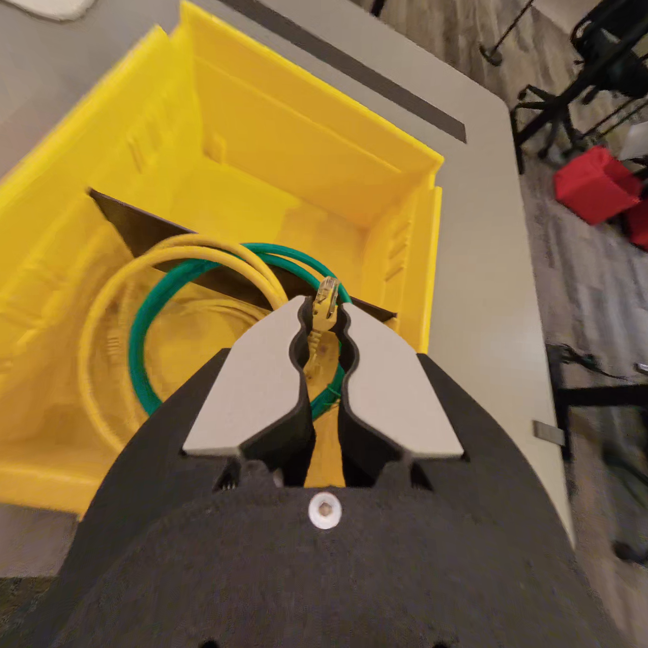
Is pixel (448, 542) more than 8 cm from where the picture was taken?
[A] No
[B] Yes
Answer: A
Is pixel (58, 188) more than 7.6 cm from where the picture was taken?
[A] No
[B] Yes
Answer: B
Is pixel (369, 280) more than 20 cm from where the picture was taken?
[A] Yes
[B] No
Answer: A
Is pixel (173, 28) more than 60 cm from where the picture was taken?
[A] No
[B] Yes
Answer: A
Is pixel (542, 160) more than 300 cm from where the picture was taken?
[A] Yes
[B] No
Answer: B
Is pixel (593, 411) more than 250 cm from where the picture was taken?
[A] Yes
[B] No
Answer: B
